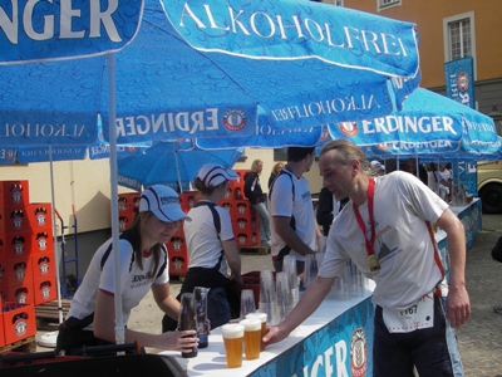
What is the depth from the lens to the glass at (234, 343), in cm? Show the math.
Opposite edges: (232, 323), (232, 368)
Physical size across the view ≈ 18.4 cm
Size in the image = 368 − 323 = 45 px
Focal length ≈ 550 px
Depth = focal length × physical size / size in the image = 550 × 18.4 / 45 = 224.9 cm
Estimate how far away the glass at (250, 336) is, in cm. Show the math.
Opposite edges: (248, 318), (255, 359)
Physical size across the view ≈ 17.8 cm
Size in the image = √((255 − 248)² + (359 − 318)²) = 42 px
Depth = focal length × physical size / size in the image = 550 × 17.8 / 42 = 233.1 cm
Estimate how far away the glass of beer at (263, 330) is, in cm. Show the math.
Opposite edges: (246, 314), (263, 349)
Physical size across the view ≈ 17.5 cm
Size in the image = √((263 − 246)² + (349 − 314)²) = 39 px
Depth = focal length × physical size / size in the image = 550 × 17.5 / 39 = 246.8 cm
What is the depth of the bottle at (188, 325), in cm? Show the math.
Opposite edges: (185, 293), (189, 358)
Physical size across the view ≈ 28.5 cm
Size in the image = √((189 − 185)² + (358 − 293)²) = 65 px
Depth = focal length × physical size / size in the image = 550 × 28.5 / 65 = 241.2 cm
